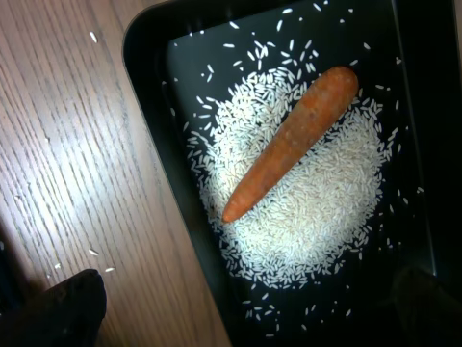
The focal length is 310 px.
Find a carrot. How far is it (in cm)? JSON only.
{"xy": [323, 104], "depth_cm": 19.5}
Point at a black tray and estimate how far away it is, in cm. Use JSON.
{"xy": [404, 34], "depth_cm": 21.2}
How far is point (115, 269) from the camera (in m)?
0.239
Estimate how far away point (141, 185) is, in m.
0.225
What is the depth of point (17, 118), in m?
0.205
